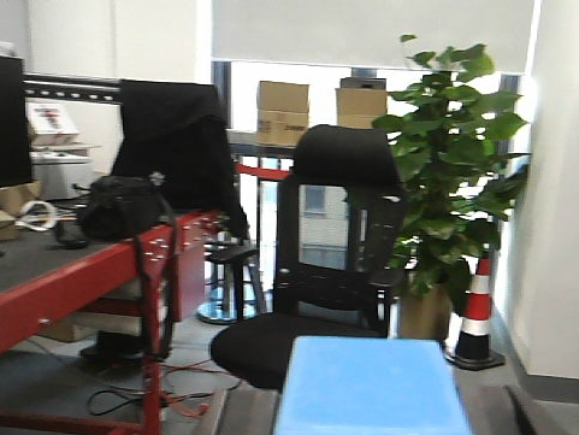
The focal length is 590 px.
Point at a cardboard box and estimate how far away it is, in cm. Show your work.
Pixel: (283, 101)
Edges: (282, 145), (284, 83)
Size in pixels = √((284 - 282)² + (145 - 83)²) = 62 px
Actual size ≈ 27.7 cm
Depth = focal length × actual size / size in pixels = 590 × 27.7 / 62 = 263.6 cm
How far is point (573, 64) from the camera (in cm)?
214.3
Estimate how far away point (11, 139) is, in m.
1.497
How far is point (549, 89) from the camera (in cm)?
246.3
